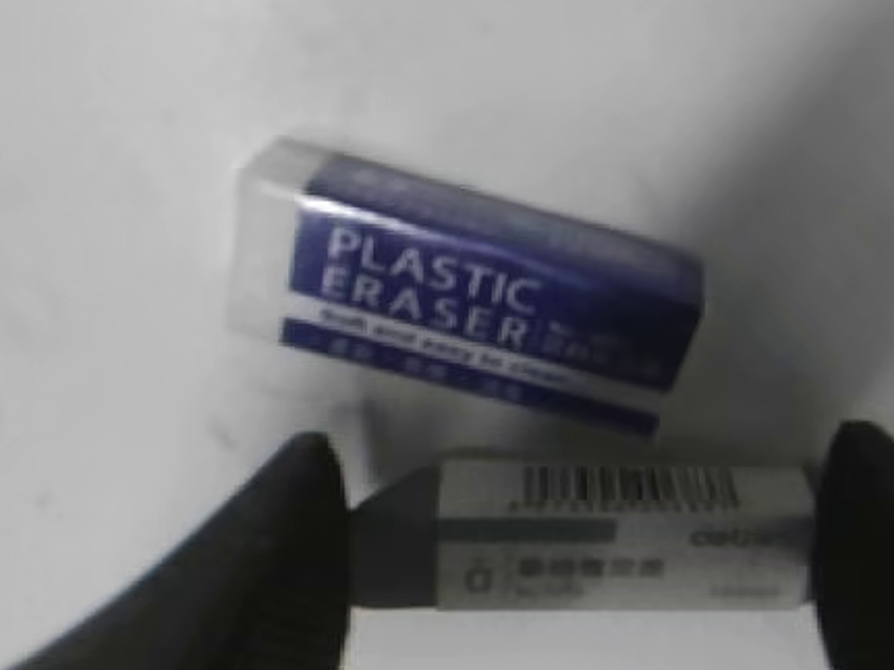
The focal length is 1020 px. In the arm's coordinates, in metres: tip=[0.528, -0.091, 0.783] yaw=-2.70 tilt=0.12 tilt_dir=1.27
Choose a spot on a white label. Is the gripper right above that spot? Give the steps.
White label: pixel (540, 536)
Going straight down, the gripper lands at: (587, 509)
Offset right in the picture: about -0.004 m
Offset up in the picture: about 0.003 m
Picture right, in the arm's axes = (cos(yaw), sin(yaw)) = (cos(-2.70), sin(-2.70)) = (-0.904, -0.427)
Picture up, in the arm's axes = (-sin(yaw), cos(yaw)) = (0.427, -0.904)
Move = offset right * picture right + offset up * picture up = -0.004 * (-0.904, -0.427) + 0.003 * (0.427, -0.904) = (0.005, -0.001) m
Goal = tip + move = (0.528, -0.091) + (0.005, -0.001) = (0.533, -0.092) m
Distance to move = sqrt(0.005^2 + (-0.001)^2) = 0.005 m
Lined up (within 0.02 m)? 0.005 < 0.02, so yes
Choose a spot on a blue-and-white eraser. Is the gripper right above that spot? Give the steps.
Blue-and-white eraser: pixel (374, 266)
Going straight down, the gripper lands at: (587, 509)
Offset right in the picture: about -0.023 m
Offset up in the picture: about 0.031 m
Picture right, in the arm's axes = (cos(yaw), sin(yaw)) = (cos(-2.70), sin(-2.70)) = (-0.904, -0.427)
Picture up, in the arm's axes = (-sin(yaw), cos(yaw)) = (0.427, -0.904)
Move = offset right * picture right + offset up * picture up = -0.023 * (-0.904, -0.427) + 0.031 * (0.427, -0.904) = (0.034, -0.018) m
Goal = tip + move = (0.528, -0.091) + (0.034, -0.018) = (0.562, -0.109) m
Distance to move = sqrt(0.034^2 + (-0.018)^2) = 0.038 m
Lined up (within 0.02 m)? 0.038 >= 0.02, so no
